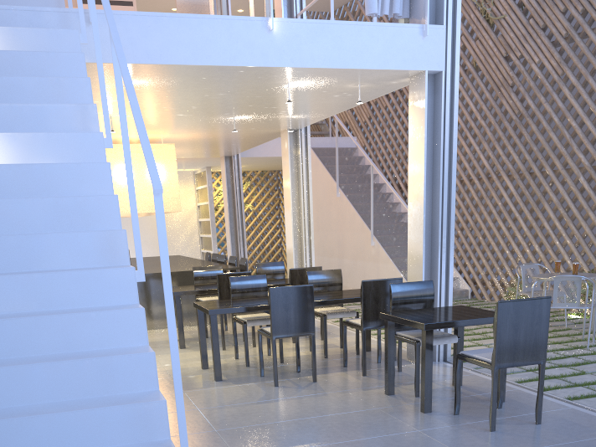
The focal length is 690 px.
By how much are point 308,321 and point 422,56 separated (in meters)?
1.17

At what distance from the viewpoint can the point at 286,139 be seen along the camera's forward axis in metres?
5.01

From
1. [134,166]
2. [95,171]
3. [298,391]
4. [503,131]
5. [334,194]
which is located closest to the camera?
[95,171]

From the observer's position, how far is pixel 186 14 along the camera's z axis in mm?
2906

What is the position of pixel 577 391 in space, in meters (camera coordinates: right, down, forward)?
(1.07, 0.62, 2.59)

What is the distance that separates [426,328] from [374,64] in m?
1.23

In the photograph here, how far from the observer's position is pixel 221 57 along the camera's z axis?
116 inches

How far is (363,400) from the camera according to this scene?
2589mm

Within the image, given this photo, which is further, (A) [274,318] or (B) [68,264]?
(A) [274,318]

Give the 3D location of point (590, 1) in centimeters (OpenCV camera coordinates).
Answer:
(175, -124, 478)

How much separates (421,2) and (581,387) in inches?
66.7

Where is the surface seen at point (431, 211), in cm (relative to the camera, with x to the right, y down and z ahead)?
(60, -4, 331)

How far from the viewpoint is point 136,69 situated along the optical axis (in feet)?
9.63

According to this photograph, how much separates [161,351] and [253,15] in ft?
5.54

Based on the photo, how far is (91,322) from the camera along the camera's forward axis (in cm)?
168

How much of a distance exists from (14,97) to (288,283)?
2.05 metres

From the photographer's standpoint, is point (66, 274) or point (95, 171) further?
point (95, 171)

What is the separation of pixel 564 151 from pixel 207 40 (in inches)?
113

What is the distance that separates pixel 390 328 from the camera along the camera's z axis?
104 inches

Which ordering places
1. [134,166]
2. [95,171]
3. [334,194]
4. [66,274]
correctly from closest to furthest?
1. [66,274]
2. [95,171]
3. [134,166]
4. [334,194]

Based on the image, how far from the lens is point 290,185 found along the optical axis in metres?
4.99

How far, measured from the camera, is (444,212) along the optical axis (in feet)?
10.7
